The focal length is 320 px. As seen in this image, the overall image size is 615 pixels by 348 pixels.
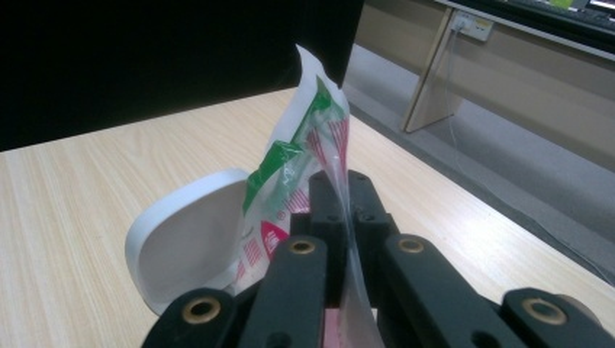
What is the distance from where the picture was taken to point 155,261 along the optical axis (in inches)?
5.36

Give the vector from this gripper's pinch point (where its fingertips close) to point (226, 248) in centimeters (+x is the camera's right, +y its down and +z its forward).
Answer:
(-5.4, 3.3, 6.5)

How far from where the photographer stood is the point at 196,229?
14.9cm

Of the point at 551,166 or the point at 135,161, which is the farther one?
the point at 551,166

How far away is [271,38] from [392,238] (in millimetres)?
765

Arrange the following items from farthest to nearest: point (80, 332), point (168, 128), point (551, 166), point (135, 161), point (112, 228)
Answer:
1. point (551, 166)
2. point (168, 128)
3. point (135, 161)
4. point (112, 228)
5. point (80, 332)

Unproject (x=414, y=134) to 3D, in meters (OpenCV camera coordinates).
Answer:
(0.652, -0.249, 1.899)

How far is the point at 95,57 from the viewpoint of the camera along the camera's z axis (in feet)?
1.76

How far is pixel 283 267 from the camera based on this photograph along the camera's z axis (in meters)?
0.06

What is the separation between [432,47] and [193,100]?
127.8 centimetres

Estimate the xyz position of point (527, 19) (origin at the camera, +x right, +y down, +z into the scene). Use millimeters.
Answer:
(745, -525, 1052)

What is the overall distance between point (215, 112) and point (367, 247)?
1.574 feet

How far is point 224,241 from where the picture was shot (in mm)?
172

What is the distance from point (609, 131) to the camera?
121.6 cm

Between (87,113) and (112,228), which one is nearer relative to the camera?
(112,228)

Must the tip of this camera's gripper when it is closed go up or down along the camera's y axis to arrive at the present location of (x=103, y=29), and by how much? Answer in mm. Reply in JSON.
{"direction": "up", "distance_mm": 252}

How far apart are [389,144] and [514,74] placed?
1202 millimetres

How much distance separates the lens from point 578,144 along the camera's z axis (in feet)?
4.31

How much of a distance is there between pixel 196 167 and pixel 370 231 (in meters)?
0.37

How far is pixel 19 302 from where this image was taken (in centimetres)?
25.7

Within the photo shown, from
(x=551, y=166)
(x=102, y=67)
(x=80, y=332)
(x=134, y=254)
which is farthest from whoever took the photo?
(x=551, y=166)

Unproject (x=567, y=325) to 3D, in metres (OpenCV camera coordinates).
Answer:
(0.043, 0.025, 0.052)

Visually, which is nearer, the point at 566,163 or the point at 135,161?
the point at 135,161

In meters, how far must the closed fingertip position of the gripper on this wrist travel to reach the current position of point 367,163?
0.38

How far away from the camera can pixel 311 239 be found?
0.242 ft

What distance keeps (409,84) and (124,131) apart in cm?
233.0

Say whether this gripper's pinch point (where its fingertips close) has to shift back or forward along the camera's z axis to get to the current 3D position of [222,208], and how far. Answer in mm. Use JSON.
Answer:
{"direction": "forward", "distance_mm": 40}
